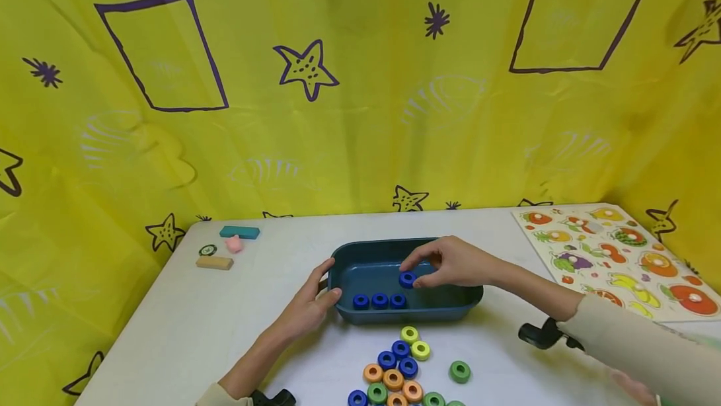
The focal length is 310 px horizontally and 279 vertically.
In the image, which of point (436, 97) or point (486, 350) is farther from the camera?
point (436, 97)

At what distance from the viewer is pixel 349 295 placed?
22.21 inches

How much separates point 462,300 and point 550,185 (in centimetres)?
36.6

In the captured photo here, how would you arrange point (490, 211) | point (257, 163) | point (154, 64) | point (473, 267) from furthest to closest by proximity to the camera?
point (490, 211), point (257, 163), point (154, 64), point (473, 267)

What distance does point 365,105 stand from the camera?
22.15 inches

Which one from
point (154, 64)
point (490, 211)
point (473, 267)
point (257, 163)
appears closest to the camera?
point (473, 267)

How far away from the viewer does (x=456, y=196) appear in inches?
28.77

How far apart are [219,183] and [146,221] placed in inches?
7.17

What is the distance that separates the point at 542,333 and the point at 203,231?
2.285 feet

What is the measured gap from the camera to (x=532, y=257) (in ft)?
1.986

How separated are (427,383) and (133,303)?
0.551 meters

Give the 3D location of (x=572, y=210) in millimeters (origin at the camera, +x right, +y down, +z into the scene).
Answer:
(455, 19, 703)

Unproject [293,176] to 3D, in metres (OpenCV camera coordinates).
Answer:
(-0.145, -0.063, 0.670)

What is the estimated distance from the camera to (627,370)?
1.113 ft

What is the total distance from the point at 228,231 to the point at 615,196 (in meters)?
0.877

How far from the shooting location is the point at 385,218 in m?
0.729

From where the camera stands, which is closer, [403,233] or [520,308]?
[520,308]

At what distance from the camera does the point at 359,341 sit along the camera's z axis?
1.608ft

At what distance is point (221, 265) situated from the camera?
24.87 inches

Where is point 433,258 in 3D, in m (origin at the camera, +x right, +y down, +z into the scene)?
(0.116, 0.098, 0.503)

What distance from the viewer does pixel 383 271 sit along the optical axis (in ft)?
1.928

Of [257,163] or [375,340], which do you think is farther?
[257,163]

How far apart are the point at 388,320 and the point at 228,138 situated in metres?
0.470
